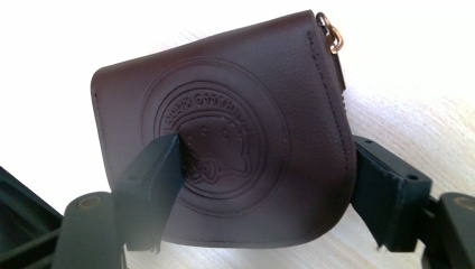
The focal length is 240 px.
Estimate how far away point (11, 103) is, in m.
0.150
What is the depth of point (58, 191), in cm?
15.7
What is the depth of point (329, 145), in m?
0.084
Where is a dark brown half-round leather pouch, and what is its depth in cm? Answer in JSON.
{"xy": [240, 90], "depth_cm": 8.6}
